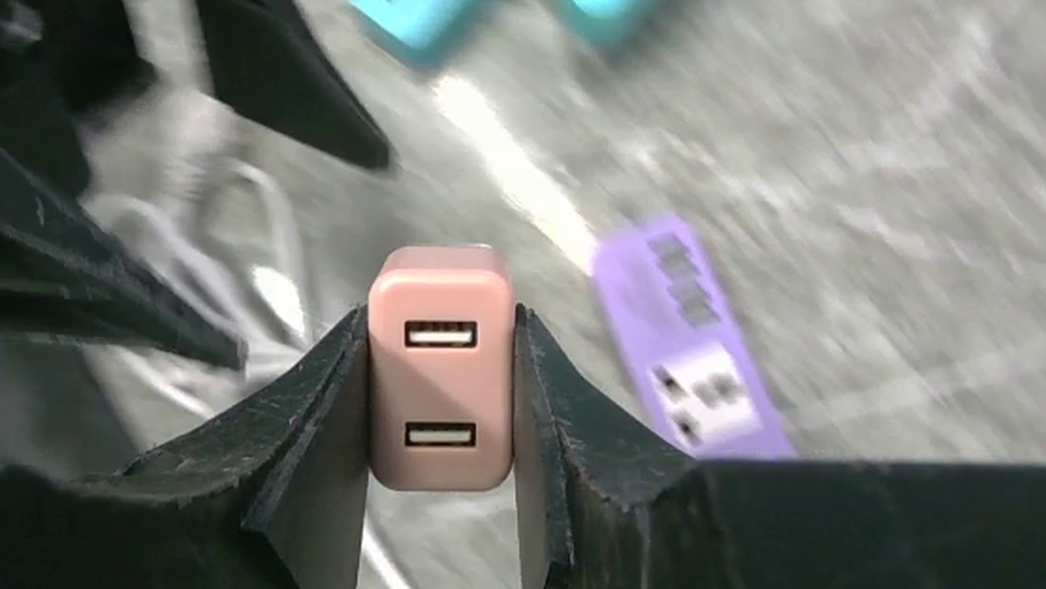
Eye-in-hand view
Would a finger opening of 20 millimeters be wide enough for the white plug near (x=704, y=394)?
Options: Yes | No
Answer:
No
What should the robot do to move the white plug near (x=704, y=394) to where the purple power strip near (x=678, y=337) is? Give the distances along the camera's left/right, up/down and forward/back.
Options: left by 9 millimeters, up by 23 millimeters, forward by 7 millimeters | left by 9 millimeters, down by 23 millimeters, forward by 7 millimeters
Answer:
left by 9 millimeters, up by 23 millimeters, forward by 7 millimeters
